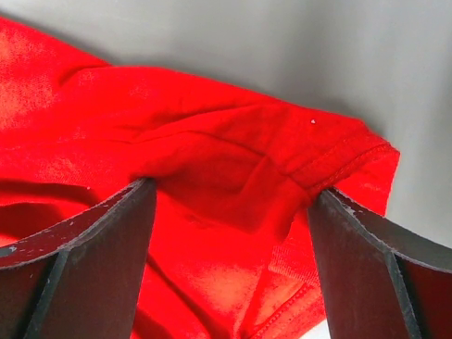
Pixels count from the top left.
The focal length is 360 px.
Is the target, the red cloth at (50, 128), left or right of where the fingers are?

left

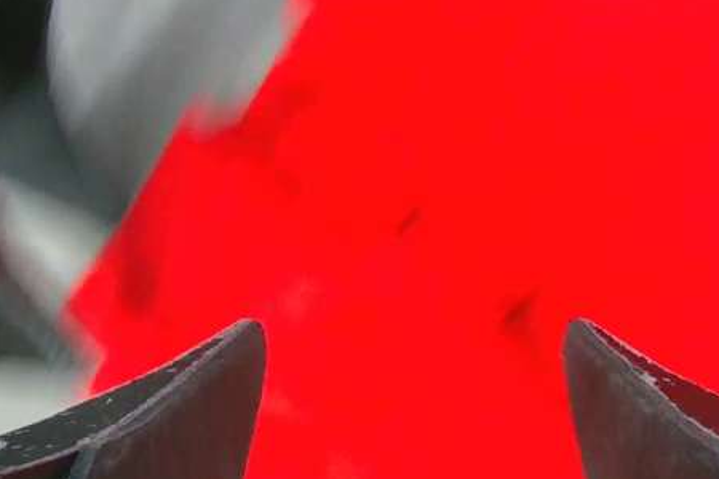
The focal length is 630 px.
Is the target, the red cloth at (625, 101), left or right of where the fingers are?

right

